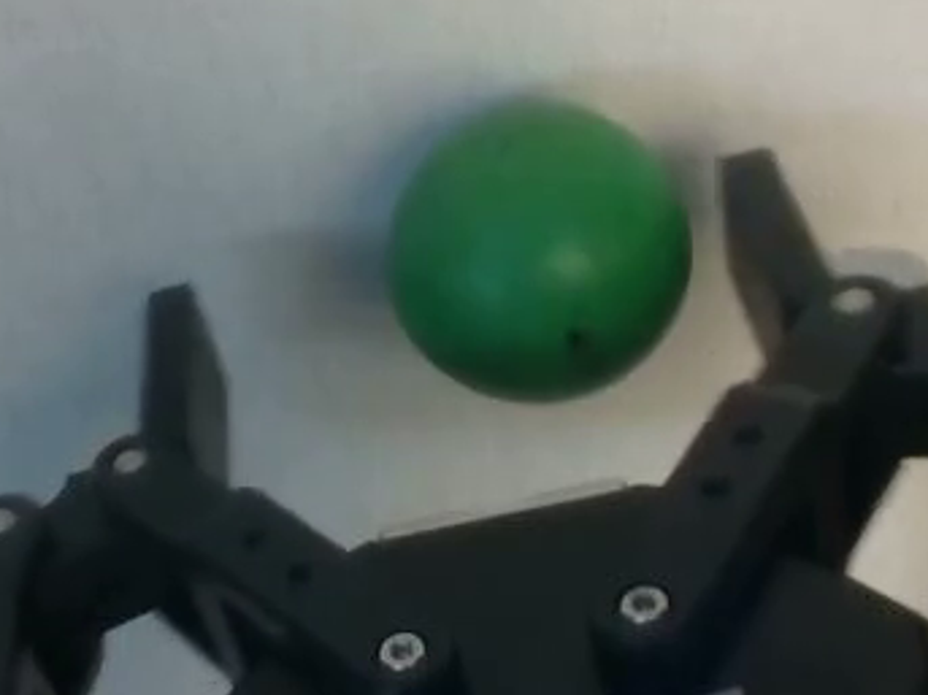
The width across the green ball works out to 0.042 m.
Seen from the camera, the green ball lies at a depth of 0.223 m.
